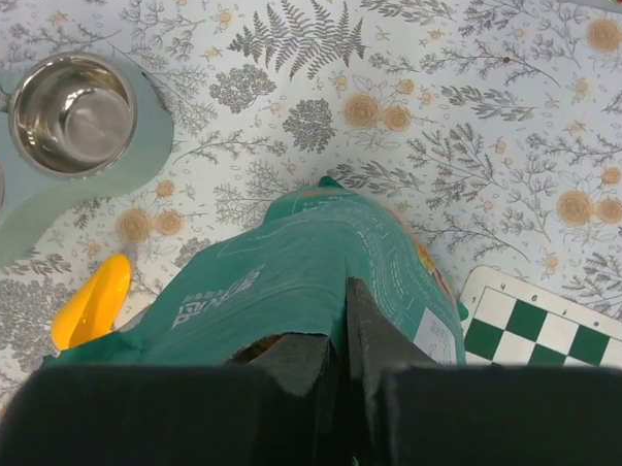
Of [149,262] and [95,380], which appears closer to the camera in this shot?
[95,380]

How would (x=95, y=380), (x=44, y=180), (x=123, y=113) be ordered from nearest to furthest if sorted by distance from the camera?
(x=95, y=380)
(x=44, y=180)
(x=123, y=113)

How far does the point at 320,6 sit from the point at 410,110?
0.527ft

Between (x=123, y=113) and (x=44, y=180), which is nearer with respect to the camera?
(x=44, y=180)

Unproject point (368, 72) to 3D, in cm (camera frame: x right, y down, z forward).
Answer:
(6.7, -18.3, 50.5)

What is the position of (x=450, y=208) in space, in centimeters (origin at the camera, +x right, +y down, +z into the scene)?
(15.6, -2.7, 48.9)

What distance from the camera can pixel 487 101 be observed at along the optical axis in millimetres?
490

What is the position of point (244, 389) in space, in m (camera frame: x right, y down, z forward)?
(-0.005, 0.011, 0.033)

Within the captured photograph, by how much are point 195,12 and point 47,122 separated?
0.670ft

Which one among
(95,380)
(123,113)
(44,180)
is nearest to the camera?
(95,380)

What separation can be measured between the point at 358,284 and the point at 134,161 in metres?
0.415

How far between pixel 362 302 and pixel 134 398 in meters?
0.087

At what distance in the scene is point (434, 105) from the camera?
1.627 ft

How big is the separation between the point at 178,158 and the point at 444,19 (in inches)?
13.53

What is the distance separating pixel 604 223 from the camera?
0.471 meters

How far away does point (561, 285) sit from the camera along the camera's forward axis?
18.59 inches

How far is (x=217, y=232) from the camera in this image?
1.682 ft

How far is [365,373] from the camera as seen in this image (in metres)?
0.072

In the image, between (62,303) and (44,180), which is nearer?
(44,180)

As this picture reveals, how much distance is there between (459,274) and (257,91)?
12.17 inches

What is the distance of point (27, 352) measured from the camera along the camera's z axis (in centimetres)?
52.8

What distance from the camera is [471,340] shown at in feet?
1.571

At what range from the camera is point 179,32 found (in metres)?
0.529
